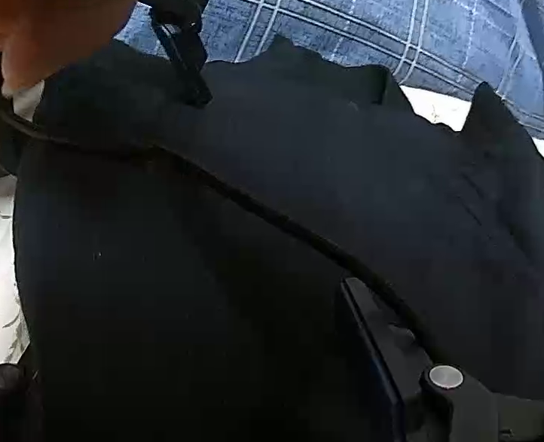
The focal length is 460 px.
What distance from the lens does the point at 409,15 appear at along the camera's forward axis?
413 mm

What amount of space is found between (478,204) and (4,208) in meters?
0.238

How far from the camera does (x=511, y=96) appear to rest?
0.510m

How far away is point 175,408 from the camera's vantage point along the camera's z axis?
126 mm

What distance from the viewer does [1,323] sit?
0.149 m

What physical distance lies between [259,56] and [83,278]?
11.63 inches

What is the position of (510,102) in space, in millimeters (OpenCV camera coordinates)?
(303, -138, 515)

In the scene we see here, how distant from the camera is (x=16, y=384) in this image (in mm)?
82

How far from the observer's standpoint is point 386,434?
0.288 ft

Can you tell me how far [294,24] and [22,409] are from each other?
1.223ft

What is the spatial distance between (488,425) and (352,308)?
1.90 inches

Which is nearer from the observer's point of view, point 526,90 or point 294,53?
point 294,53

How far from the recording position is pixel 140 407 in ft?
0.400

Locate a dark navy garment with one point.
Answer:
(276, 263)

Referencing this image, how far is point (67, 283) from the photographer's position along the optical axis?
0.134 m

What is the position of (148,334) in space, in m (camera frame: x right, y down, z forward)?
(-0.037, 0.035, 0.135)
